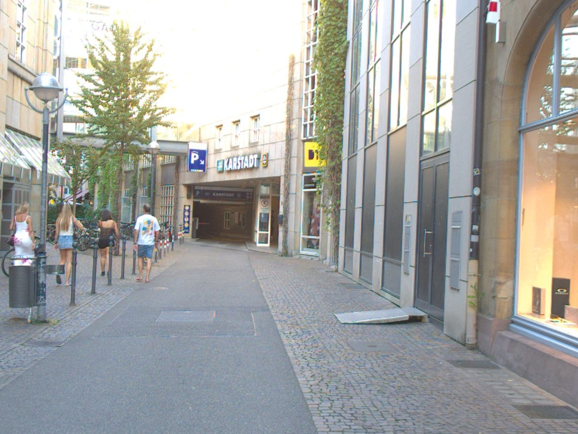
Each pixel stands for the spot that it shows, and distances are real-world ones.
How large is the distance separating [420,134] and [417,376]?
235 inches

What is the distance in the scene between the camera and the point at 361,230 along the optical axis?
18884mm

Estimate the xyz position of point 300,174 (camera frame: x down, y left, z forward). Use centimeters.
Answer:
(-166, -47, 3220)

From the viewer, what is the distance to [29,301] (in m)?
11.2

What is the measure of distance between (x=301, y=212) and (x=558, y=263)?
23.0 m

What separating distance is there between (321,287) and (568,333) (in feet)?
31.4

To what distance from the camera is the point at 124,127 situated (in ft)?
98.8

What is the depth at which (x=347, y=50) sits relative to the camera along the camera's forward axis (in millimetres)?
22746

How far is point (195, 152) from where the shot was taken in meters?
41.7

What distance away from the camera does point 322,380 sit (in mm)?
7441

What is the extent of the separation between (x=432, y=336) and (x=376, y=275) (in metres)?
6.25

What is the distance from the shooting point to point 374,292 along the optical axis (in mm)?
16047

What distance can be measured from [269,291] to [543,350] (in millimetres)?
8931

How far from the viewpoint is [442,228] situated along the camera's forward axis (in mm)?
11618

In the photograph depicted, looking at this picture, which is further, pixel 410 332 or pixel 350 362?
pixel 410 332

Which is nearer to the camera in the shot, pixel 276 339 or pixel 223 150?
pixel 276 339

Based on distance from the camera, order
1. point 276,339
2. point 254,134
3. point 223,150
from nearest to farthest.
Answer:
point 276,339 < point 254,134 < point 223,150

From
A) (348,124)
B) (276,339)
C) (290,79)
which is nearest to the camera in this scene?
(276,339)

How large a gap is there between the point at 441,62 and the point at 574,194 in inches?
125

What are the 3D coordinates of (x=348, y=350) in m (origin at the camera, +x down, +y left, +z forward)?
(1.49, -0.69, 9.23)

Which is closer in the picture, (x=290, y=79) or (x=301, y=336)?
(x=301, y=336)

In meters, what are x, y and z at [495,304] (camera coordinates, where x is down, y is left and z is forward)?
(0.98, -2.41, 9.34)

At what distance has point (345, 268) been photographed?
2180 centimetres
